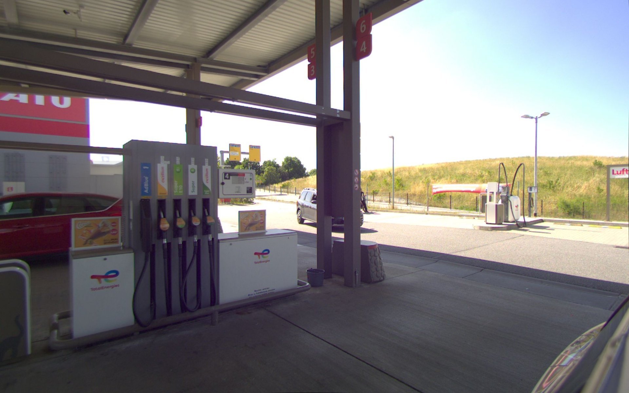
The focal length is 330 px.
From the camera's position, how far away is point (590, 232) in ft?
37.9

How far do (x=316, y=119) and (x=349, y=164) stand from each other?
3.29 feet

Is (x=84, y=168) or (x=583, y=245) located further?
(x=583, y=245)

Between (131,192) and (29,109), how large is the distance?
27332 mm

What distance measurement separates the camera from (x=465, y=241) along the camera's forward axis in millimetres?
9687

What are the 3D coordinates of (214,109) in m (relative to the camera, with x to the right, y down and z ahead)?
(-1.34, -1.11, 4.54)

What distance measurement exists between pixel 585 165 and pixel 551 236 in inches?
1726

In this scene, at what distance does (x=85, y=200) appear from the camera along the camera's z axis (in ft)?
10.3

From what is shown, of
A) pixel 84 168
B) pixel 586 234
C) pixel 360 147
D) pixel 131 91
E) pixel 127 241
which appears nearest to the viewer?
pixel 84 168

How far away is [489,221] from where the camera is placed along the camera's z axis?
13142mm

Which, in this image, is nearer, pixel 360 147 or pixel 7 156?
pixel 360 147

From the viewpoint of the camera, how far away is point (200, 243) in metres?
9.38

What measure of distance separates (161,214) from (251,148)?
2308 inches

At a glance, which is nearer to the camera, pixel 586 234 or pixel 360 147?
pixel 360 147

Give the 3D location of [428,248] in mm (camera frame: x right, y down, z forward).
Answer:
(3160, 1418, 8681)

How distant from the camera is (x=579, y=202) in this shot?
28.9 m

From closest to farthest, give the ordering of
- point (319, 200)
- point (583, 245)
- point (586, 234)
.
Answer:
1. point (319, 200)
2. point (583, 245)
3. point (586, 234)

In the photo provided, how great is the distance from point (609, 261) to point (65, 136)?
30.9m

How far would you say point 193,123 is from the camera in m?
10.6

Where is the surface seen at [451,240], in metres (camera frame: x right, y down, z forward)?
(4.31, 1.40, 9.95)

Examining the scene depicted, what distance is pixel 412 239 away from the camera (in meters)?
10.3

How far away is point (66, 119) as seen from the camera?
2439 cm

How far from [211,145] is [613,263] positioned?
8594 mm
